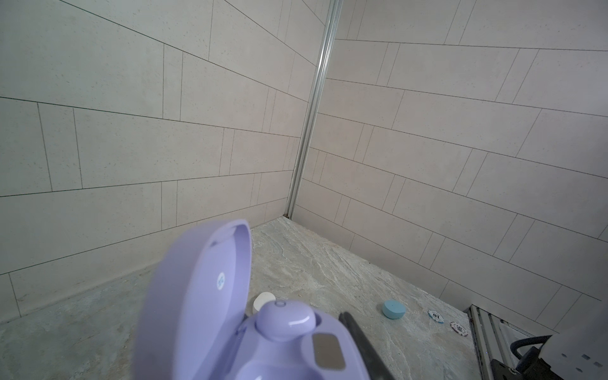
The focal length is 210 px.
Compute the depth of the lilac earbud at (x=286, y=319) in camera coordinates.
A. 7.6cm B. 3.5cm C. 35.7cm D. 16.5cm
A. 7.6cm

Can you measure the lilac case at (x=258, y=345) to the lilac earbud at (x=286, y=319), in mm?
12mm.

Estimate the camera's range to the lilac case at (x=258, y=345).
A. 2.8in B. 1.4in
A. 2.8in

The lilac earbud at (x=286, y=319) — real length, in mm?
22mm.

